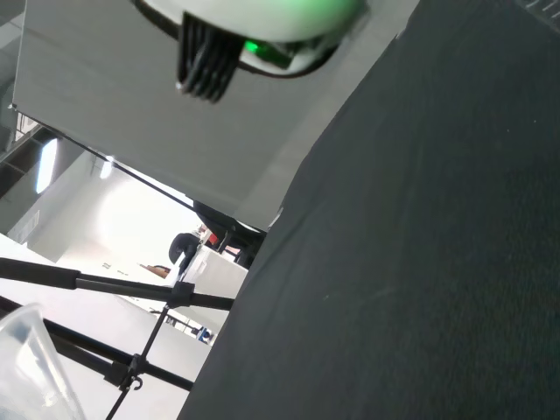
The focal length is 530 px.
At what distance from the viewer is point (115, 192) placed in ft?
25.929

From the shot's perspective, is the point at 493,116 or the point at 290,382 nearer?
the point at 493,116

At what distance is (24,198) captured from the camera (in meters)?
7.347

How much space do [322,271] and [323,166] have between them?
326 mm

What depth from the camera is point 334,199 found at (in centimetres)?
53.8

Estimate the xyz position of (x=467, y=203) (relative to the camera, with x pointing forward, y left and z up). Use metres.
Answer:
(0.250, -0.086, 0.003)

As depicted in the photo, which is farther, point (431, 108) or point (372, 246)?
point (431, 108)

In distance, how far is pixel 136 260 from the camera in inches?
299.67

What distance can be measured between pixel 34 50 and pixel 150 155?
1.726 feet

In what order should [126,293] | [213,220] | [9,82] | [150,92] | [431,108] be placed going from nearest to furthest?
[431,108] → [126,293] → [150,92] → [213,220] → [9,82]

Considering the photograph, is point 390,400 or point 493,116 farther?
point 493,116

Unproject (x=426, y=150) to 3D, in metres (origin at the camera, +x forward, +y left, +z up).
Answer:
(0.351, -0.094, 0.040)

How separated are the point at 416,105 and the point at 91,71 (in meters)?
1.552

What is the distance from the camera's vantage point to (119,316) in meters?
2.369

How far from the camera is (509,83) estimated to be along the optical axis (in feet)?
0.933

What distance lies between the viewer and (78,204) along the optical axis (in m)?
7.702

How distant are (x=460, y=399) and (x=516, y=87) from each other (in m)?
0.169

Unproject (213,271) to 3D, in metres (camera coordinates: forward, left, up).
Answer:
(2.968, 0.380, -0.339)

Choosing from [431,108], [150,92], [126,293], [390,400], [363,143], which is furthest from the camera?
[150,92]

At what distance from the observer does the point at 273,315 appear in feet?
1.640

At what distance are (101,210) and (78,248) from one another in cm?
63.7

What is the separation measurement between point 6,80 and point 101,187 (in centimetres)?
187.5

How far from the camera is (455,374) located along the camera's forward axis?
0.604 feet
